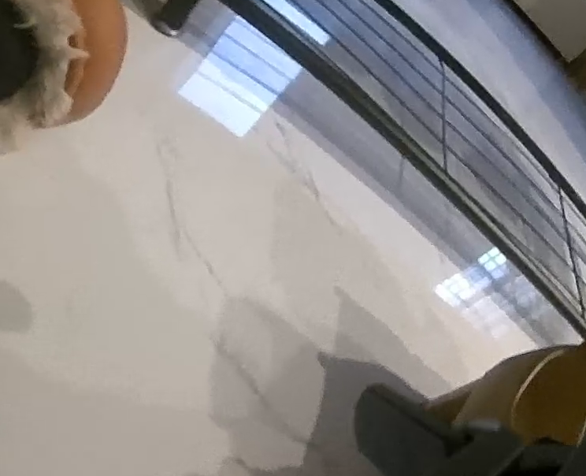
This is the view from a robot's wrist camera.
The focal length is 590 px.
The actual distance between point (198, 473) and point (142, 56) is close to 27.1cm.
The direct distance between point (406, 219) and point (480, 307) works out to 10.4cm.
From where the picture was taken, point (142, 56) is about 37.4cm away.
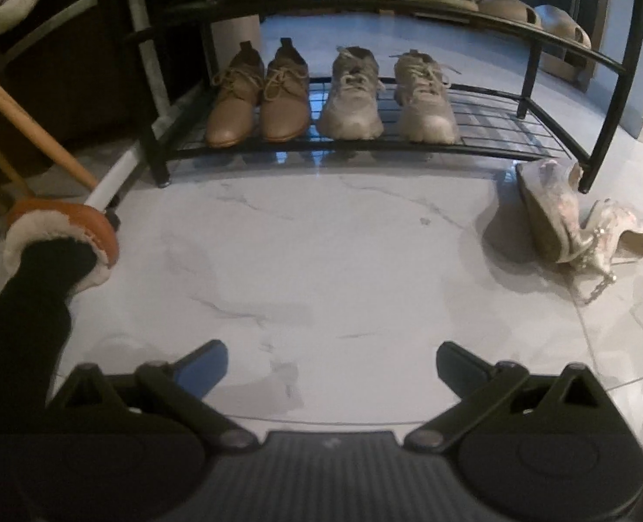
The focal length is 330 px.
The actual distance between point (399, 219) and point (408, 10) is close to 27.7cm.
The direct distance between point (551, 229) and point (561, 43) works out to 27.7cm.
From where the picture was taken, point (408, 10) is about 29.8cm away.
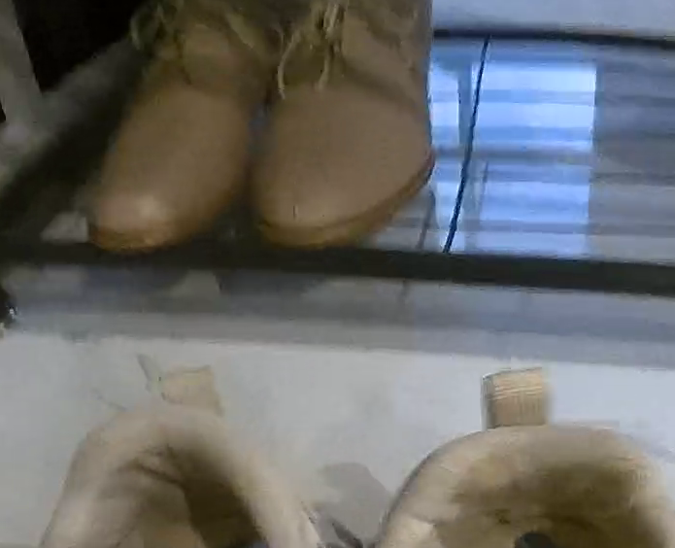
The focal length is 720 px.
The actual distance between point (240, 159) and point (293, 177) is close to 4.4cm.
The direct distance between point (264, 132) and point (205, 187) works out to 3.9cm.
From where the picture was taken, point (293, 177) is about 32.1cm away.
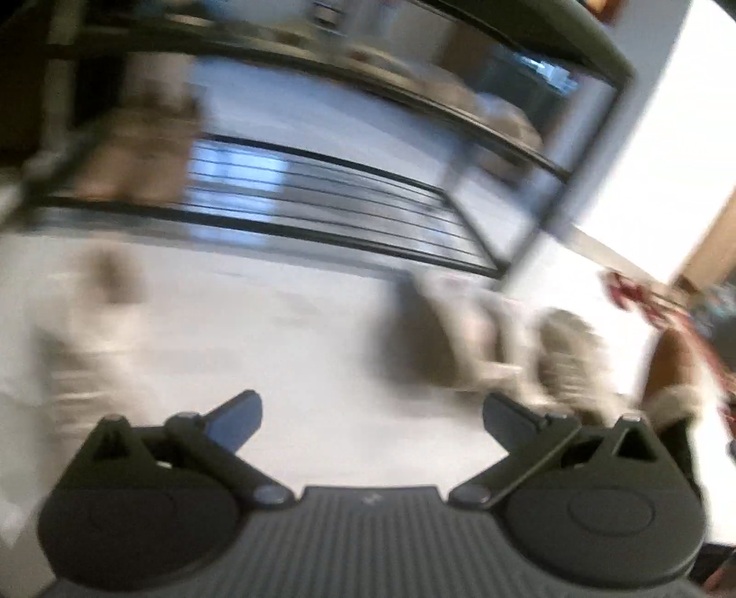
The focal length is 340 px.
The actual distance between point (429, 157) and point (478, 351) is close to 112.3cm.
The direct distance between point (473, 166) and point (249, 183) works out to 120.9cm.
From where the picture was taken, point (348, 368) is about 36.0cm away.
